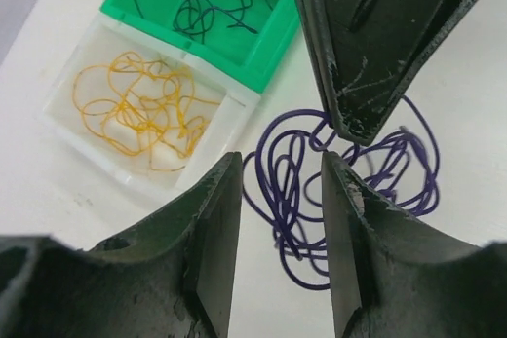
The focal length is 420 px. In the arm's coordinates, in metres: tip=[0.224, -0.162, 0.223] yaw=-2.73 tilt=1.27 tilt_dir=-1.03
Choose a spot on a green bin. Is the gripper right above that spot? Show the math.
Green bin: at (275, 57)
Where the gripper would land: (386, 218)
Error right in the picture ≈ -0.080 m
Error up in the picture ≈ 0.140 m
Picture right, in the arm's axes = (cos(yaw), sin(yaw)) = (cos(-2.73), sin(-2.73)) = (-0.916, -0.400)
Picture up, in the arm's axes = (-sin(yaw), cos(yaw)) = (0.400, -0.916)
Move = error right * picture right + error up * picture up = -0.080 * (-0.916, -0.400) + 0.140 * (0.400, -0.916) = (0.129, -0.096) m
Target = tip + move = (0.224, -0.162) + (0.129, -0.096) = (0.353, -0.258) m
Distance to move = sqrt(0.129^2 + (-0.096)^2) = 0.161 m
Lined up (within 0.02 m)? 0.161 >= 0.02, so no
